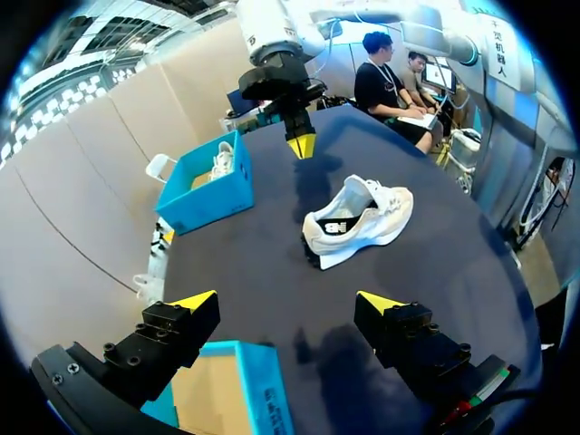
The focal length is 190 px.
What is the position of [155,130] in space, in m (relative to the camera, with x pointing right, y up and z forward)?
(-1.751, 1.219, 1.870)

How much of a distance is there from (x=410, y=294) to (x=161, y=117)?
293.3 cm

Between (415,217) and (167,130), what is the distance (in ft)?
9.302

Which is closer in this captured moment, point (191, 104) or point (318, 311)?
point (318, 311)

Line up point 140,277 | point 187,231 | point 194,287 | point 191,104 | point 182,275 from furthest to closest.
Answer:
point 191,104 > point 140,277 > point 187,231 > point 182,275 > point 194,287

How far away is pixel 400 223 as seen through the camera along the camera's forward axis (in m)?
0.367

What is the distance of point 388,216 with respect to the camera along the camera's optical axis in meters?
0.361

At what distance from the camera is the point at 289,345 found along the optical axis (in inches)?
12.30

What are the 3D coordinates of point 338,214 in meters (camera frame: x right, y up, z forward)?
(0.108, 0.017, 0.401)

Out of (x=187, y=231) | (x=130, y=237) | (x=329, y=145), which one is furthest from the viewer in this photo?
(x=130, y=237)

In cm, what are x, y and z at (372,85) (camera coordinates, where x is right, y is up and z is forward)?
(63.4, 102.9, 107.0)

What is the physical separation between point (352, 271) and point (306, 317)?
0.133m

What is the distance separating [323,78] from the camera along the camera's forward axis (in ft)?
5.868

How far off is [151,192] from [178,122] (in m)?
1.047

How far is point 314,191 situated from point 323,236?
0.805ft

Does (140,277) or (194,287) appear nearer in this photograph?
(194,287)

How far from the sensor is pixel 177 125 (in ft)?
6.949

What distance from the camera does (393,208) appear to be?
355 millimetres

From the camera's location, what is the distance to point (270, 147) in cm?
82.5

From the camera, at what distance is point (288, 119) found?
0.275 m

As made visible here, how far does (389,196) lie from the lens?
35.2 centimetres

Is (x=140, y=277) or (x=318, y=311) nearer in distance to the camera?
(x=318, y=311)

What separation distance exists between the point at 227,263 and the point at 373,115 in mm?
1462
